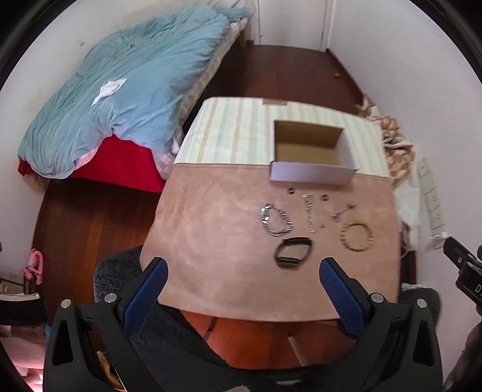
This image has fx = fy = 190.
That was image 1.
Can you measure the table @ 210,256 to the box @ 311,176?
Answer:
I get 0.255 metres.
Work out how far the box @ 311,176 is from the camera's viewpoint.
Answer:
0.357 metres from the camera.
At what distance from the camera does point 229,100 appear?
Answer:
0.512 metres from the camera.
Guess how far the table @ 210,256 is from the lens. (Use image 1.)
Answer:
The depth is 0.334 metres.
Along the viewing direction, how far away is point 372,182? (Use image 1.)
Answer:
Looks like 0.375 metres.
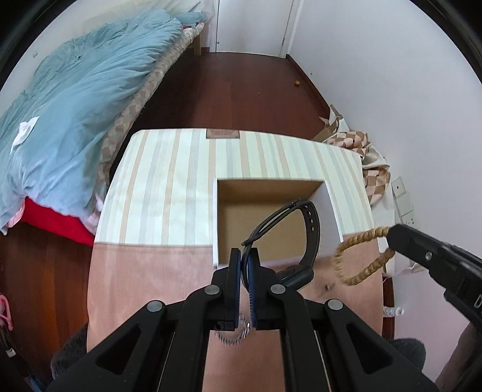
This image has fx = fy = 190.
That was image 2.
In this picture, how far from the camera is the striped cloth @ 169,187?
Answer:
Approximately 0.318 metres.
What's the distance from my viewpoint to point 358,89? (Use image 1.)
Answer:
About 1.134 metres.
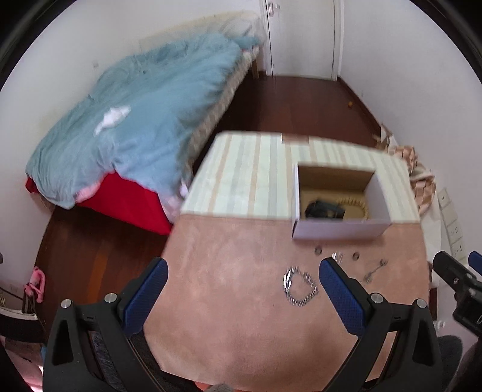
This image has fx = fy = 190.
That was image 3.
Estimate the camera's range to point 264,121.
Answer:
I'd estimate 1.295 metres.
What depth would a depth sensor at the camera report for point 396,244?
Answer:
0.275 metres or so.
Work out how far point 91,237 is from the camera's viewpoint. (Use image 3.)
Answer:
I'd say 0.880 metres.
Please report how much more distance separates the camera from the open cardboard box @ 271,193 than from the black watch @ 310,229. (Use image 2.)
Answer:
Around 0.168 metres, I think.
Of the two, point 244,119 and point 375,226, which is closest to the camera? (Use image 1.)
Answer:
Should be point 375,226.
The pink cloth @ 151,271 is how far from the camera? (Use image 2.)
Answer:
Around 0.252 metres.
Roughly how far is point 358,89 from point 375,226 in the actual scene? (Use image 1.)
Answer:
Close to 1.502 metres.
